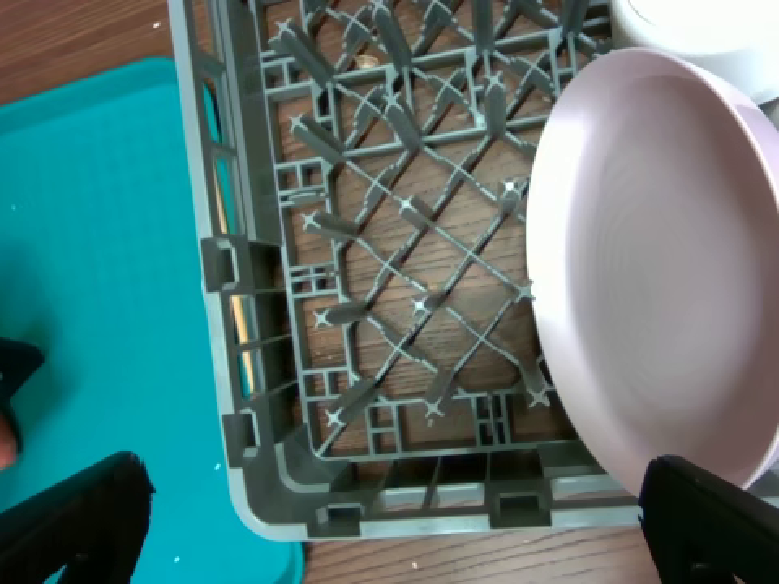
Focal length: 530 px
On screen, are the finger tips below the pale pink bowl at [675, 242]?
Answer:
yep
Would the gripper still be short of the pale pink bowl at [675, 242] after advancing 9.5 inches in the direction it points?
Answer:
nope
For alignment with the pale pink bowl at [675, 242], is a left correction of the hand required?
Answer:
nope
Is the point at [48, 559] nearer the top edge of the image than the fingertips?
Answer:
nope
